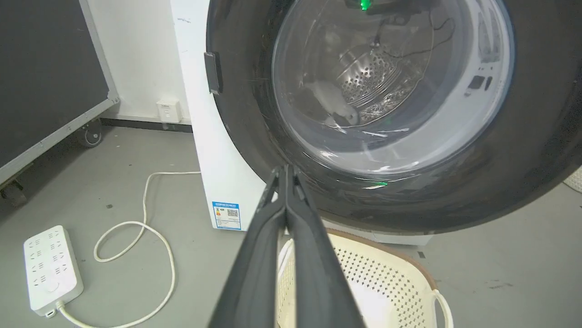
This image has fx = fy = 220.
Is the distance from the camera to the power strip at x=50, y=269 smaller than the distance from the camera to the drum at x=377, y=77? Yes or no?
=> No
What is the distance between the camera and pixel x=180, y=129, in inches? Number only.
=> 42.9
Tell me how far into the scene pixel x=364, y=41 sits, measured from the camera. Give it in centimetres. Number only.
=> 36.1
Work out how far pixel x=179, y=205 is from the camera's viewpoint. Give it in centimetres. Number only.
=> 72.6
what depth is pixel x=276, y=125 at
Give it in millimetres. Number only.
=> 410
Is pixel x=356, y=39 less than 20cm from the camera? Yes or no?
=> No
